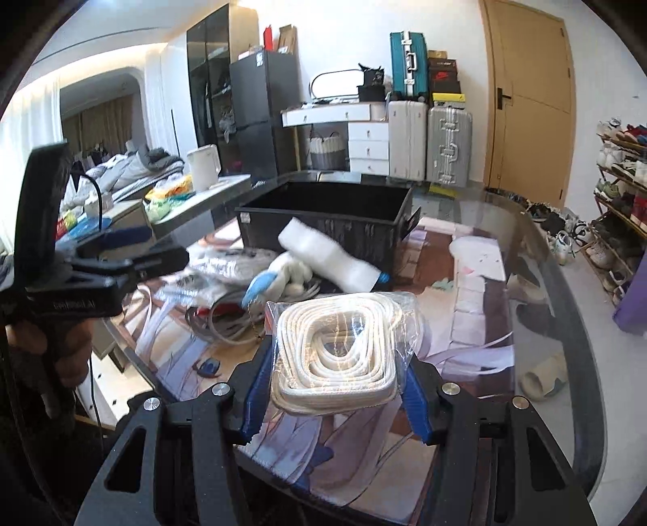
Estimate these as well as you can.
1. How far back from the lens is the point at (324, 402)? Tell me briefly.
Maybe 9.2cm.
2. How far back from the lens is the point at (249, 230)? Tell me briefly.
Maybe 27.4cm.
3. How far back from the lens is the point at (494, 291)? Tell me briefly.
Maybe 23.1cm.
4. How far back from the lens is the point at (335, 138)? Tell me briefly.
Maybe 198.4cm.
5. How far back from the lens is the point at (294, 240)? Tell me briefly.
Maybe 20.6cm.
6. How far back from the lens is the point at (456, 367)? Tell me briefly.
Maybe 16.6cm.
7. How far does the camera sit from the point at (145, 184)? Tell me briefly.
Maybe 132.0cm.
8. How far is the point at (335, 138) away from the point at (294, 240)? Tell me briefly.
Around 216.8cm.
